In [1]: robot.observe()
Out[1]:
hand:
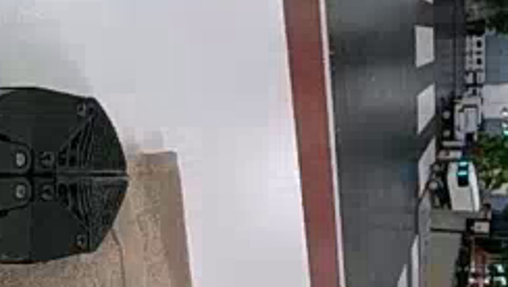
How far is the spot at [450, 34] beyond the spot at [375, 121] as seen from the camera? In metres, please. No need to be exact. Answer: 5.6
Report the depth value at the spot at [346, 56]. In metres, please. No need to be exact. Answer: 3.3
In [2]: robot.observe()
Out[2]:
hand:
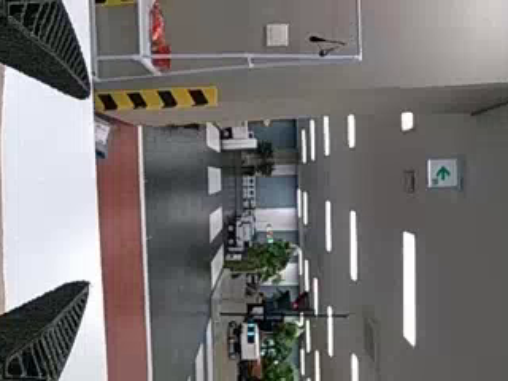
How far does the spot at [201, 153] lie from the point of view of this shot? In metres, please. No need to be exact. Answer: 6.0
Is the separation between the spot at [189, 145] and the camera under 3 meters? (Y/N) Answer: N
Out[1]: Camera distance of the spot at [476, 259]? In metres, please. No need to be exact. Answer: 11.1
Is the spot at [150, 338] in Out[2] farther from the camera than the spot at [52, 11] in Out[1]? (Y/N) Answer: Y
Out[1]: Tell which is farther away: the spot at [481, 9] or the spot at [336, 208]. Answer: spot at [481, 9]
